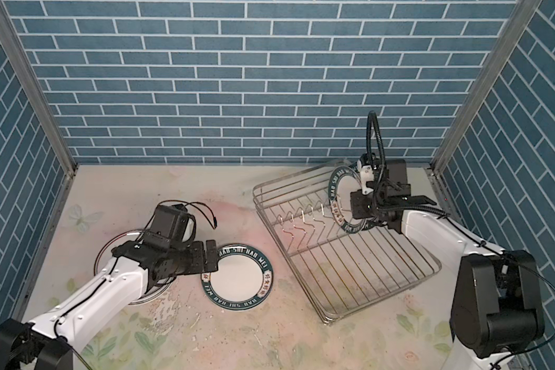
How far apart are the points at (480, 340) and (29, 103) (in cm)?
112.7
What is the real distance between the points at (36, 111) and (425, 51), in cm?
104.9
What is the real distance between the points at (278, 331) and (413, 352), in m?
0.304
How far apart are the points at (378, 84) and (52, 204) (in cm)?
101.4
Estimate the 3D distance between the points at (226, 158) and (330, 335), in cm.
63.3
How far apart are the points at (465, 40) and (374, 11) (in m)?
0.256
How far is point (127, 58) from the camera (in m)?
0.988
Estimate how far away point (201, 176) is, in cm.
122.7
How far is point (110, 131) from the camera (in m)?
1.171
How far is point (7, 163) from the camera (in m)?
0.946
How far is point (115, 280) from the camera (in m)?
0.554
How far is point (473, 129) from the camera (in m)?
1.107
